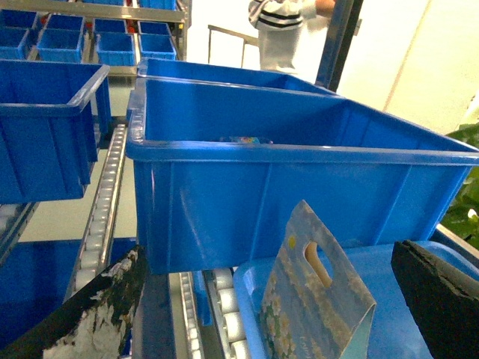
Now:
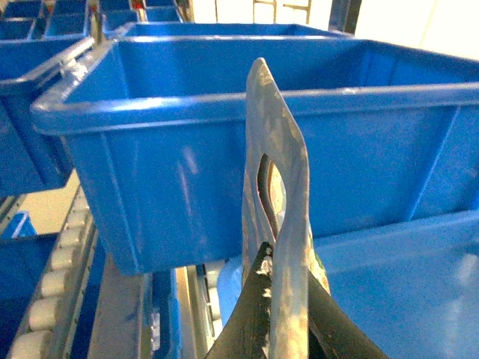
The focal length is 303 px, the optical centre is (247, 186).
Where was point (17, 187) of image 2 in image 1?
[40, 193]
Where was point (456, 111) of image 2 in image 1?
[409, 168]
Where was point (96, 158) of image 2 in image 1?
[162, 180]
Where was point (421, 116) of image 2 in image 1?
[386, 169]
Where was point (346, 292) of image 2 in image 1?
hidden
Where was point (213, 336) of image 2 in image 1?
[223, 326]
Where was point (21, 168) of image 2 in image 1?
[49, 178]
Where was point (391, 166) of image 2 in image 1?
[363, 203]
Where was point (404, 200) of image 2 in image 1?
[371, 229]
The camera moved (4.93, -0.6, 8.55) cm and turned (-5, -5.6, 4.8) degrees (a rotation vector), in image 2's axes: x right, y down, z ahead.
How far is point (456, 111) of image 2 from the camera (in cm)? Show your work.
In image 1: (409, 168)
Lens distortion: small
Without the rotation = (409, 168) rotated by (5, 5.6, -4.8) degrees = (448, 124)
Disparity in y = 124 − 111 = 13 px
Pixels from centre = 124 − 186 = -62 px
Depth = (focal length × move down − pixels from centre × move ahead) / disparity = (303 × (-0.6) − (-62) × 8.55) / 13 = (-181.8 − (-530.1)) / 13 = 348.3 / 13 = 26.8 cm
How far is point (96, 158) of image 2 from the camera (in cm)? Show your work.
In image 1: (162, 180)
Lens distortion: small
Without the rotation = (162, 180) rotated by (5, 5.6, -4.8) degrees = (192, 160)
Disparity in x = 192 − 96 = 96 px
Pixels from centre = 192 − 247 = -55 px
Depth = (focal length × move right − pixels from centre × move ahead) / disparity = (303 × 4.93 − (-55) × 8.55) / 96 = (1493.79 − (-470.25)) / 96 = 1964.04 / 96 = 20.5 cm
